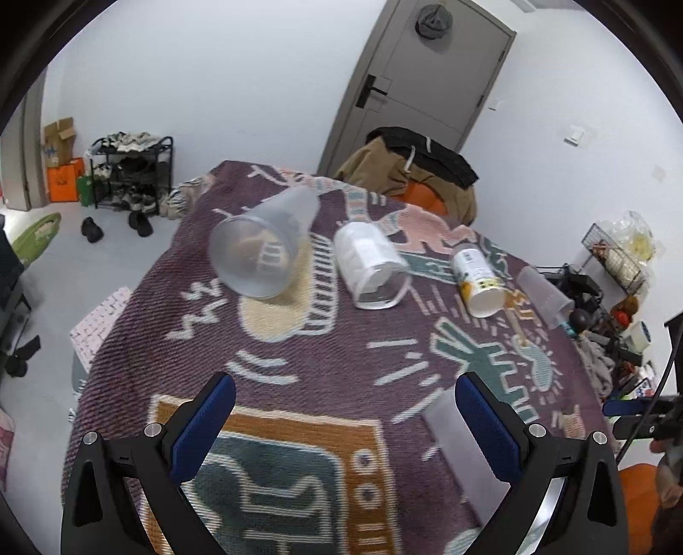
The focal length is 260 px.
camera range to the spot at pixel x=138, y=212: 118 centimetres.
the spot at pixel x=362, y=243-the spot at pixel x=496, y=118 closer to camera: The spot at pixel x=362, y=243.
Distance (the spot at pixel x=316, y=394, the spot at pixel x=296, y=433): 4 centimetres.
